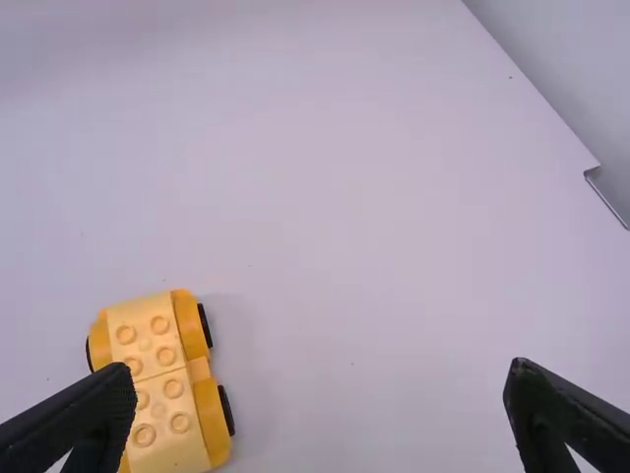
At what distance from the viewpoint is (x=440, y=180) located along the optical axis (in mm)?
320

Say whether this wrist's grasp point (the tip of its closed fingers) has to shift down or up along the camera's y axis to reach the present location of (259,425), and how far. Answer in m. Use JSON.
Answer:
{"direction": "down", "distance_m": 0.069}

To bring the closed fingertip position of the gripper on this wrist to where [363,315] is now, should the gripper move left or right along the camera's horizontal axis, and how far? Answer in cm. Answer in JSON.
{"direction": "right", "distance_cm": 3.1}

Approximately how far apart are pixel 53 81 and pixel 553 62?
1.537 ft

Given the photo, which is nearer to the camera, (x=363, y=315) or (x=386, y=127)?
(x=363, y=315)

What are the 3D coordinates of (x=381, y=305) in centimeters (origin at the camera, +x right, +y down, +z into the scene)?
(4.4, 4.4, 26.1)

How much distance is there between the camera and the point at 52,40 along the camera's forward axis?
1.047 feet

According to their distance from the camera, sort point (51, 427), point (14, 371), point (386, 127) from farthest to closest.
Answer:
point (386, 127), point (14, 371), point (51, 427)

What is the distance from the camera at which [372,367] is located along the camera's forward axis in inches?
9.50

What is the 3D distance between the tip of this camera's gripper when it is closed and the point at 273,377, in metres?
0.144

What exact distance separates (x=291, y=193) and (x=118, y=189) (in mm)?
121

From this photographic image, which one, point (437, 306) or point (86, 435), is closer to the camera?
point (86, 435)

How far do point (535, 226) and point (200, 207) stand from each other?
0.266m

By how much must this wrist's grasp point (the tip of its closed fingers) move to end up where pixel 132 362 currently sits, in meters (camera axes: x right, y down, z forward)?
(-0.090, 0.024, 0.091)

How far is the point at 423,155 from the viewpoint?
1.081 ft

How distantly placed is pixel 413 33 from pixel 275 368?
36.7 centimetres

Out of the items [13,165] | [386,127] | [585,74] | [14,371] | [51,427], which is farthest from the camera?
[585,74]

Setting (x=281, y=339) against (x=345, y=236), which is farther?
(x=345, y=236)

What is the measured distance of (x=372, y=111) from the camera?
342 mm

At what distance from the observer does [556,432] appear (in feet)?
0.246

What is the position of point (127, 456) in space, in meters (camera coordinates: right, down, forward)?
(-0.085, 0.097, 0.172)

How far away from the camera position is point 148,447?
0.174m

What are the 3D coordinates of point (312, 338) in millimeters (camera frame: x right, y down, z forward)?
(-2, 61, 243)

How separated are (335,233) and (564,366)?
184 millimetres

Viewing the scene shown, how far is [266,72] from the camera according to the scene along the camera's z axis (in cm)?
34.2

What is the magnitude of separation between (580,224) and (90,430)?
1.218 feet

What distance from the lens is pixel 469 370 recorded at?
0.251 m
